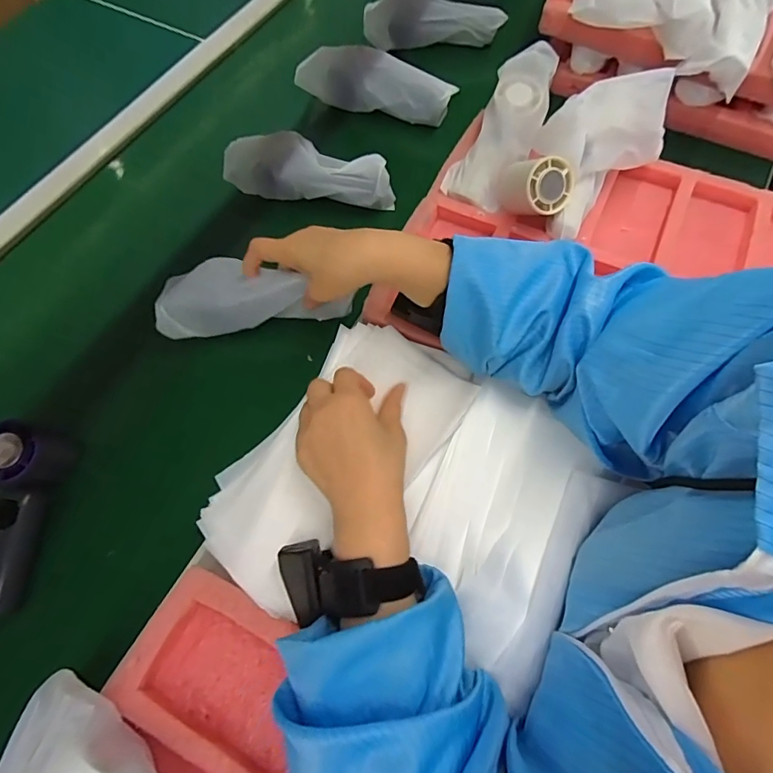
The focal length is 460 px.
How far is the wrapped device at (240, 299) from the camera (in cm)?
46.2
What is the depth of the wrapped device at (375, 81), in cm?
61.1
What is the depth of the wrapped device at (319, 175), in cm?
54.8
